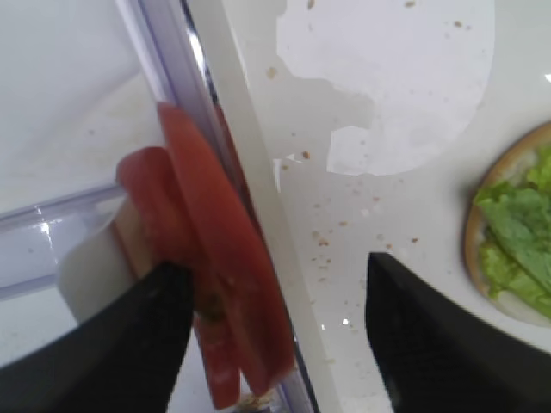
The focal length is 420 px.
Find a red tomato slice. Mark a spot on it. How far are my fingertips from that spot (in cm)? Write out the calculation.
Where the fingertips would meet: pixel (280, 283), depth: about 12.1 cm
Red tomato slice: pixel (234, 247), depth: about 10.0 cm
Ahead = object depth - fingertip depth = 10.0 - 12.1 = -2.1 cm
Right of the fingertips: about -1.1 cm
Down from the fingertips: about -1.3 cm
Distance = sqrt(ahead^2 + right^2 + down^2) = sqrt((-2.1)^2 + (-1.1)^2 + (-1.3)^2) = 2.7 cm
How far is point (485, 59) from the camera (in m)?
0.15
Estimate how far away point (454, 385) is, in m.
0.07
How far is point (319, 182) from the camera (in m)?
0.16
